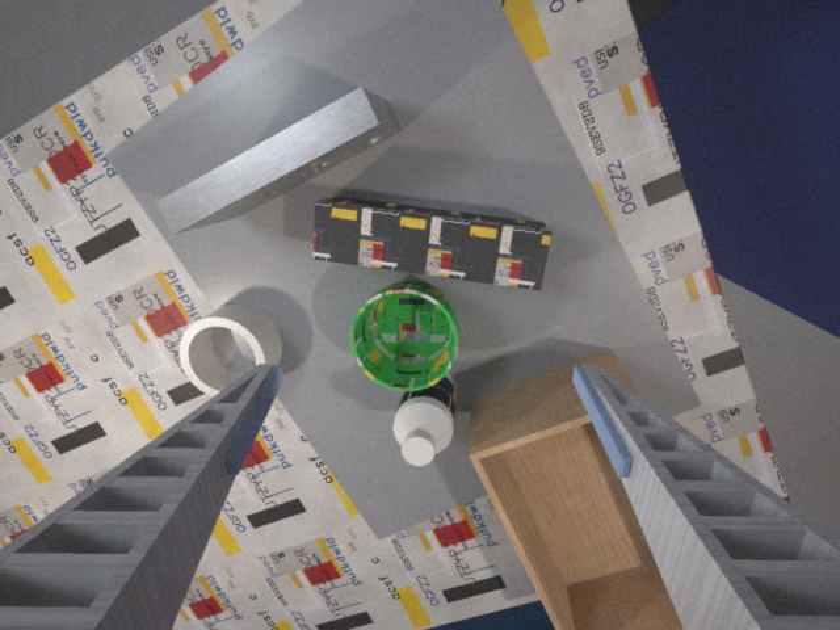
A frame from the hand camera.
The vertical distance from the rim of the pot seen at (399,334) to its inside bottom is 3in.
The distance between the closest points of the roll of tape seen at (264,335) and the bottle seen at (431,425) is 6in.
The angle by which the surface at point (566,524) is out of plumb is 90°.
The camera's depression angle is 71°.
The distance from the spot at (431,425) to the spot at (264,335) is 8in.
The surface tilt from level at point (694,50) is 90°.
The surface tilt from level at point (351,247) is 0°.
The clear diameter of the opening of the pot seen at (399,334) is 4in.
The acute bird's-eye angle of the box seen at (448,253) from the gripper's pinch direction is 7°.
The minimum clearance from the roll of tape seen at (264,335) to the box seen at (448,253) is 4in.
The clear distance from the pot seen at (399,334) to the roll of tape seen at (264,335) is 4in.
